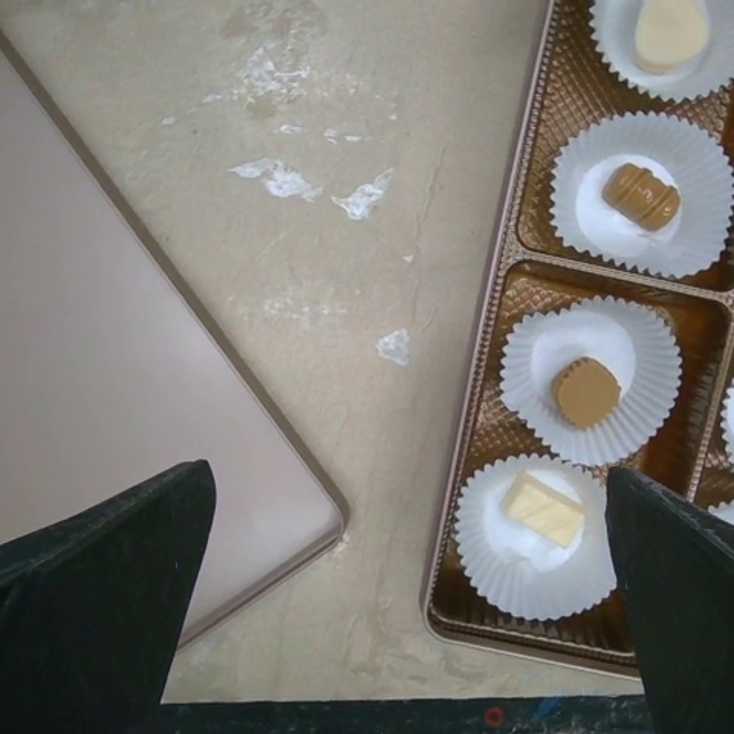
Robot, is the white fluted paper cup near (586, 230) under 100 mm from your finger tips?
No.
